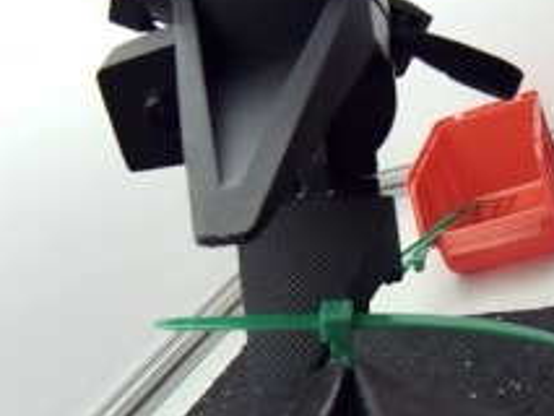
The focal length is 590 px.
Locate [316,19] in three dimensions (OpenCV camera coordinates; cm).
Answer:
(0.9, -4.7, 14.1)

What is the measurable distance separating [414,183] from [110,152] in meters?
0.395

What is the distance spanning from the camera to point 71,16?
28.77 inches

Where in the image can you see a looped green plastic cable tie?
[331, 326]

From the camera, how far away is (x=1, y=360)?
0.592 metres

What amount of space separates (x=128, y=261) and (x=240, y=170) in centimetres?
65.3

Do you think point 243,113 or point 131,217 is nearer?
point 243,113

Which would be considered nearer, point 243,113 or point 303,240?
point 243,113

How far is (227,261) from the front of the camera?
866mm

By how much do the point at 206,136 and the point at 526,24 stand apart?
0.732 metres

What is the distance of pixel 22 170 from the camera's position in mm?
653

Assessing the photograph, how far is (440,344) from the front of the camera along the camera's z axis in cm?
50.2

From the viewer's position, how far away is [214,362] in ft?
2.341

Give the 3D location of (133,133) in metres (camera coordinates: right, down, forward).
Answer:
(-0.051, -0.026, 0.204)

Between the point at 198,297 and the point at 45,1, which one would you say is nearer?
the point at 45,1

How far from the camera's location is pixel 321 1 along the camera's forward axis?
0.140 metres

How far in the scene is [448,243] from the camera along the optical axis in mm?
563

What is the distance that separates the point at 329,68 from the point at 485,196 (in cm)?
64.8
